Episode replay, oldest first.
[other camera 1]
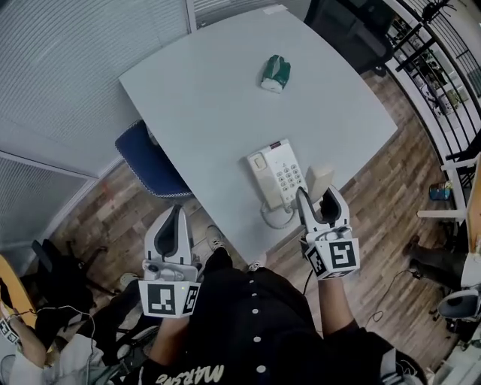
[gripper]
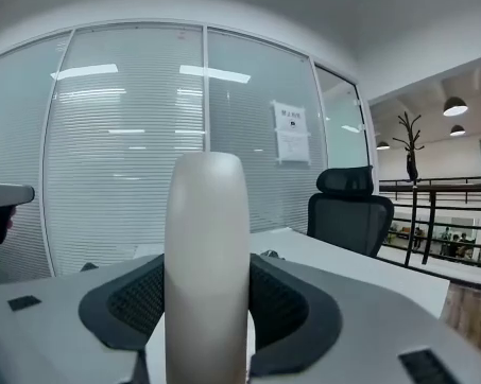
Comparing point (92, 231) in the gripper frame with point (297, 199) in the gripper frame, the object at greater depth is point (297, 199) in the gripper frame.
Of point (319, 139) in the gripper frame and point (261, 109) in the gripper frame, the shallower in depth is point (261, 109) in the gripper frame.
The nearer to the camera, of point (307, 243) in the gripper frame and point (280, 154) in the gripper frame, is point (307, 243) in the gripper frame.
